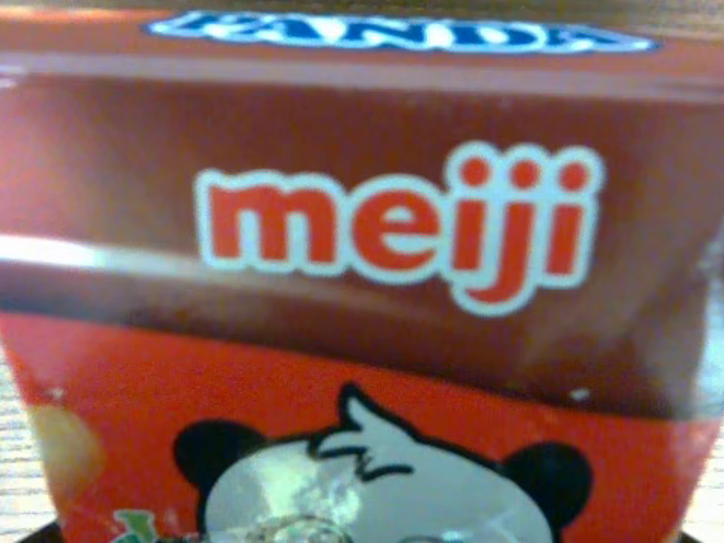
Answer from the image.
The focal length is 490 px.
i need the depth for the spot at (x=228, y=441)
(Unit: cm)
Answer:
Close to 6.7 cm.
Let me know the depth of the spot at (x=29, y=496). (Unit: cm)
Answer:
I'd say 10.6 cm.
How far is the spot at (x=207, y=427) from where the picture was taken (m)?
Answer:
That's 0.066 m.
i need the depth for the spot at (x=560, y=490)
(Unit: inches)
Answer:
Looks like 2.7 in.
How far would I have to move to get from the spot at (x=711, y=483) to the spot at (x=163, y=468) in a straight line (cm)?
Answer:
Around 11.2 cm, point to point.
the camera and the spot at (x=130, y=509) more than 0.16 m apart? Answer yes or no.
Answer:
no
